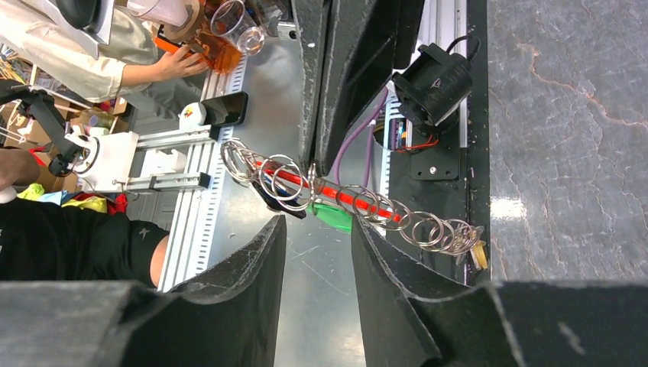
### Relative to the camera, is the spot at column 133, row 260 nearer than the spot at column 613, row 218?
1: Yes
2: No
2: No

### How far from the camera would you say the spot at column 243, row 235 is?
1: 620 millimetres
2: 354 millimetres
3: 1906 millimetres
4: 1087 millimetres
1: 620 millimetres

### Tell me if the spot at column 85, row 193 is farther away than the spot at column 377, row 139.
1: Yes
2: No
1: Yes

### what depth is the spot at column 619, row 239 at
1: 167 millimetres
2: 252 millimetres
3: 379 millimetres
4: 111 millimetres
3: 379 millimetres

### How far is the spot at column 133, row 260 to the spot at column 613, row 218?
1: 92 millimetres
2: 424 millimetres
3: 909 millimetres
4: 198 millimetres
3: 909 millimetres

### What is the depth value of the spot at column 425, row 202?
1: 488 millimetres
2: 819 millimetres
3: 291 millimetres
1: 488 millimetres

